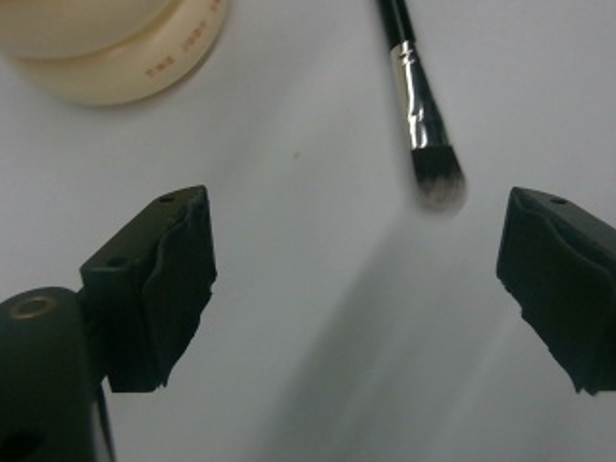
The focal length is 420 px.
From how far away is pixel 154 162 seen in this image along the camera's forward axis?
18.6 centimetres

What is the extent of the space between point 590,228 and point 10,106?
238 mm

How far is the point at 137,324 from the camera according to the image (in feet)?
0.242

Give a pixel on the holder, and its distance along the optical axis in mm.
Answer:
(102,49), 156 mm

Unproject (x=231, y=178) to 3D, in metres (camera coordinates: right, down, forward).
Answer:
(-0.032, -0.023, 0.180)

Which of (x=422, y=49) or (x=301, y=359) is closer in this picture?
(x=301, y=359)

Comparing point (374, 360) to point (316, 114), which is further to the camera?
point (316, 114)

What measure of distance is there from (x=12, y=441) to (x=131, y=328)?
2.5cm

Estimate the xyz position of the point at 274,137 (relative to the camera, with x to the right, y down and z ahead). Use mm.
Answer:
(-14, -40, 182)

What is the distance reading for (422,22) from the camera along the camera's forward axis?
18.5 centimetres

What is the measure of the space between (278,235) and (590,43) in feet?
0.517

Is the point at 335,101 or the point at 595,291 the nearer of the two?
the point at 595,291

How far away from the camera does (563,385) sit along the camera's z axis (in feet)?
0.476

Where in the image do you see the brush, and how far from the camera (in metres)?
(414, 95), 0.176 metres

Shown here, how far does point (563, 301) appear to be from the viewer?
3.16 inches

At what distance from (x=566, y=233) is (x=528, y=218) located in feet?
0.034

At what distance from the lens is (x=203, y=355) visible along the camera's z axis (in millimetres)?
165

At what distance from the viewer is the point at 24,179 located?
193 millimetres

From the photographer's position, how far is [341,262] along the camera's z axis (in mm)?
166
